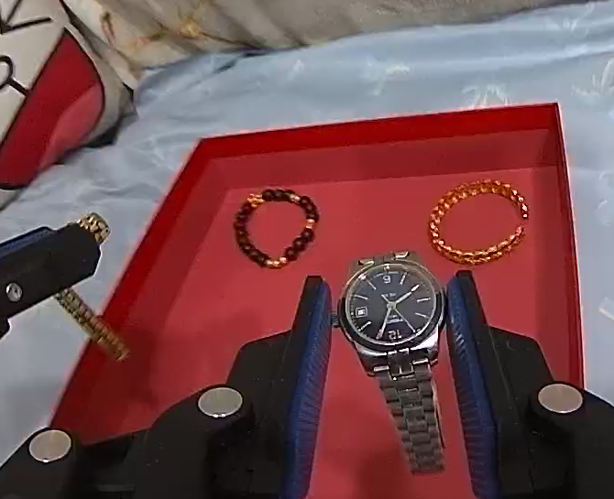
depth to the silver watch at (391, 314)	11.5 cm
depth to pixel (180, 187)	36.7 cm
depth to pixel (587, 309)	25.8 cm
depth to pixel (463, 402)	9.0 cm
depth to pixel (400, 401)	12.3 cm
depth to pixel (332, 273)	33.3 cm
